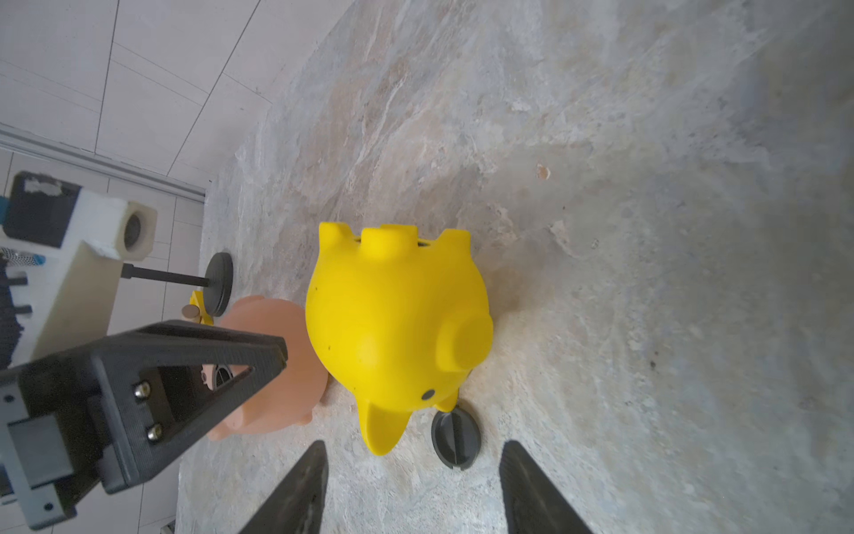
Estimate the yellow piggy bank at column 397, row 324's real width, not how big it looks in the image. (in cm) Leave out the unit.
9.5
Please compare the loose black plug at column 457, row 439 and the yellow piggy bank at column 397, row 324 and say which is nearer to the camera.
yellow piggy bank
